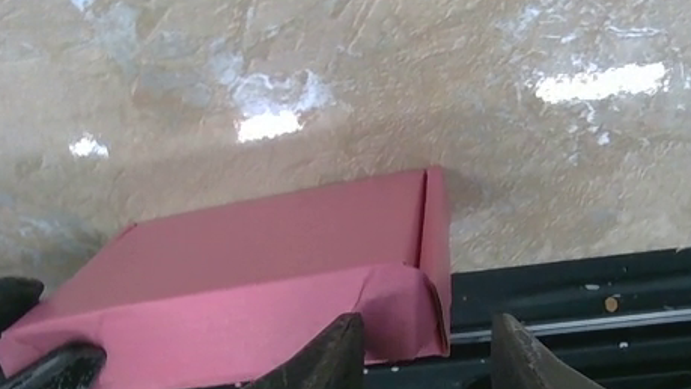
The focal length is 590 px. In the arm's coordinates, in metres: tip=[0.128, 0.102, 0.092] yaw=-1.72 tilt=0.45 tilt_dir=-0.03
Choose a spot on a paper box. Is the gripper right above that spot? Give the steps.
Paper box: at (210, 296)
Spot straight below the gripper: (426, 312)
Error right in the image ≈ -0.057 m
Error up in the image ≈ 0.003 m
Image right, in the arm's axes = (cos(yaw), sin(yaw)) = (cos(-1.72), sin(-1.72)) = (-0.149, -0.989)
Image up, in the arm's axes = (-sin(yaw), cos(yaw)) = (0.989, -0.149)
Move = error right * image right + error up * image up = -0.057 * (-0.149, -0.989) + 0.003 * (0.989, -0.149) = (0.011, 0.056) m
Goal = tip + move = (0.128, 0.102) + (0.011, 0.056) = (0.139, 0.158) m
Length of the move = sqrt(0.011^2 + 0.056^2) = 0.057 m
Lined up (within 0.02 m)? 0.057 >= 0.02, so no
